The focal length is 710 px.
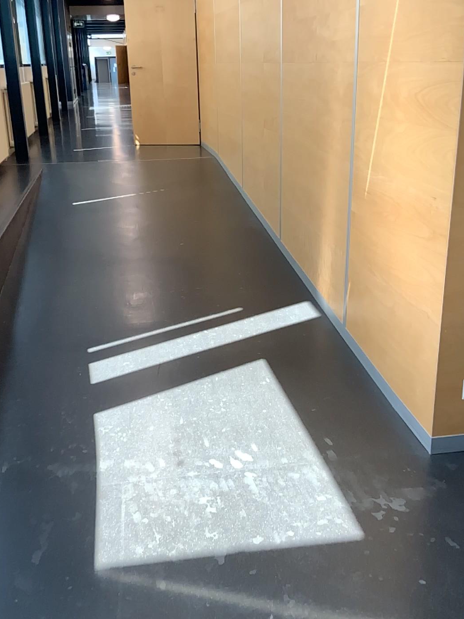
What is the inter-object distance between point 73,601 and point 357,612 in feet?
2.87

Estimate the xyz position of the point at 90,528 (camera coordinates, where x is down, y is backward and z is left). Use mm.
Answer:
(794, -2563, 514)

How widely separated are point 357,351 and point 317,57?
175 cm

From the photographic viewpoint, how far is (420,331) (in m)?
2.94

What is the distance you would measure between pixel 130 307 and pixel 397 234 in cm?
189

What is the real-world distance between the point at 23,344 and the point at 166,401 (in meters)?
1.05

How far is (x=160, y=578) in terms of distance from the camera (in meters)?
2.30

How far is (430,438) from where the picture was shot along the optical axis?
2.98 meters

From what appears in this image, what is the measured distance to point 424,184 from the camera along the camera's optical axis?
288 centimetres

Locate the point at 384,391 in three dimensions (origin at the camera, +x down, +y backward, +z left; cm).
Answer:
(40, -349, -74)

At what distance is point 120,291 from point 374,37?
2299 millimetres

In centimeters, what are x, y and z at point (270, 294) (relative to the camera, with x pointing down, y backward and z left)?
(-10, -469, -25)

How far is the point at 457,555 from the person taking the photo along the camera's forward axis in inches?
93.7

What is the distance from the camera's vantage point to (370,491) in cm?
275

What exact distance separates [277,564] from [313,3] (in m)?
3.25

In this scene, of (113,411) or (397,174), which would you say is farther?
(113,411)

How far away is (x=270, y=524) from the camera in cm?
256

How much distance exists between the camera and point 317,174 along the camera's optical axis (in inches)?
170

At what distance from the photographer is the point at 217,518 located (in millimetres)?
2605
